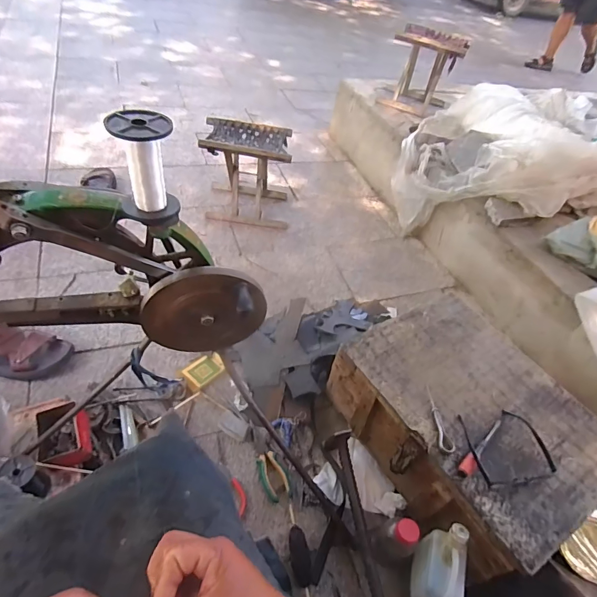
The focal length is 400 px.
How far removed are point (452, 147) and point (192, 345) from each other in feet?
4.050

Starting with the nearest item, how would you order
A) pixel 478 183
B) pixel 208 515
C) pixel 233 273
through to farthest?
pixel 208 515
pixel 233 273
pixel 478 183

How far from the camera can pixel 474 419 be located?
0.756m

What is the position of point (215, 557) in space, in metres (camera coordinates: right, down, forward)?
(-0.064, 0.201, 0.298)

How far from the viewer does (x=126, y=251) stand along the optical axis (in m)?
0.487

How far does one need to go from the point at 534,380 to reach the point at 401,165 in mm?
943

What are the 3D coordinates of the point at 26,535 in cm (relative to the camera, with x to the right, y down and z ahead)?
(-26.7, 23.3, 38.1)

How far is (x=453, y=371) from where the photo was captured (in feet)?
2.718

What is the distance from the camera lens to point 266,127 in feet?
4.774

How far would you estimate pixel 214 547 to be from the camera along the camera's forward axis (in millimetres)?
303

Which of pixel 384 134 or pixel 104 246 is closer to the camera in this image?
pixel 104 246

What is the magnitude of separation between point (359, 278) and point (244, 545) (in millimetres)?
1019

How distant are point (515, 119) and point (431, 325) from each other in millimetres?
880

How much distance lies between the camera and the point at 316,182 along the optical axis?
1772 mm

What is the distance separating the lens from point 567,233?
1.112m

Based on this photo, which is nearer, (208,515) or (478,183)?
(208,515)

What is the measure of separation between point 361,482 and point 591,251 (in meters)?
0.863

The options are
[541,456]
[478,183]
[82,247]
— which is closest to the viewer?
[82,247]

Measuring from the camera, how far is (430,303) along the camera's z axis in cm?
95.0

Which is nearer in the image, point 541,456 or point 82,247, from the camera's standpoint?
point 82,247

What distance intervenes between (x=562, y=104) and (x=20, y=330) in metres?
2.043

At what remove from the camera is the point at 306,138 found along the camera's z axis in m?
2.098

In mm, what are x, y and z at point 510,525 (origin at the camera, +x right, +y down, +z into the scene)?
(343, 367, 622)
